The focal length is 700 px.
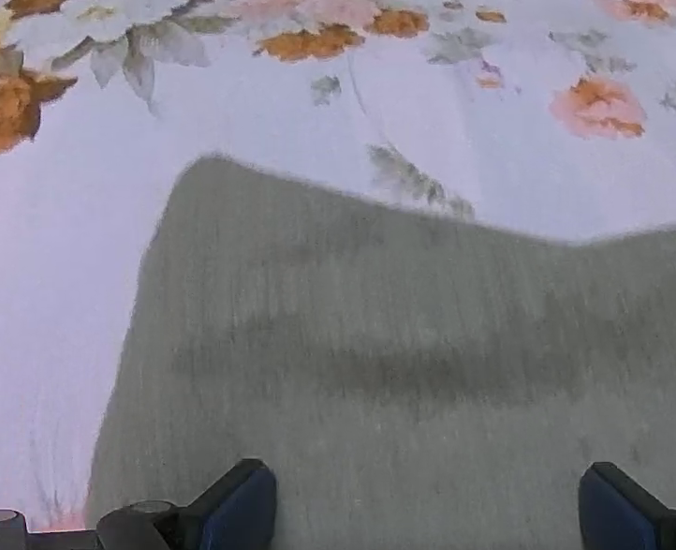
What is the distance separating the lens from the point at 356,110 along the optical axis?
13.77 inches

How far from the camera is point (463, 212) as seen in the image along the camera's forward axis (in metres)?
0.291

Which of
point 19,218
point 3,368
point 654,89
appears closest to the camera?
point 3,368

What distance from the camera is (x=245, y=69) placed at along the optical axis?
38.1 centimetres

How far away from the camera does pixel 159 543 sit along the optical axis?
9.1cm

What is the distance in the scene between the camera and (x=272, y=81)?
1.222 feet

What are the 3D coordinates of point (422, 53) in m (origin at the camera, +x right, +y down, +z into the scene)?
(0.048, -0.132, 0.401)

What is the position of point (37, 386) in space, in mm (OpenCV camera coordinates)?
(-104, 36, 223)

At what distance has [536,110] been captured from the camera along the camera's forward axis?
360 mm

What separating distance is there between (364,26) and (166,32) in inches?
5.03

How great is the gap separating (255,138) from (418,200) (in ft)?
0.293

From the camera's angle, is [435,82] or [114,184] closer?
[114,184]

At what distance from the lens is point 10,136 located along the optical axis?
34.2 cm

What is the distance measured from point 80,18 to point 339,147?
26.5 cm

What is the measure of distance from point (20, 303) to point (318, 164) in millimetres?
143

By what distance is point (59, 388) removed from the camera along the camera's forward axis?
0.222 meters

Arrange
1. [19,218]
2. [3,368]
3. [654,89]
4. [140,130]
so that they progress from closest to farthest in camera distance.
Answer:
[3,368], [19,218], [140,130], [654,89]

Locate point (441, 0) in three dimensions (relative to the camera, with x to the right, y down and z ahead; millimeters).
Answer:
(71, -202, 483)

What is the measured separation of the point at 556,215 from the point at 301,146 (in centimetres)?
12.1

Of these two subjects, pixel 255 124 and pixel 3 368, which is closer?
pixel 3 368

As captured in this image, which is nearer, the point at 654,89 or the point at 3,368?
the point at 3,368

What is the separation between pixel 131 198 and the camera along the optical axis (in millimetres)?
299

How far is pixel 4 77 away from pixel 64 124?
0.089 m
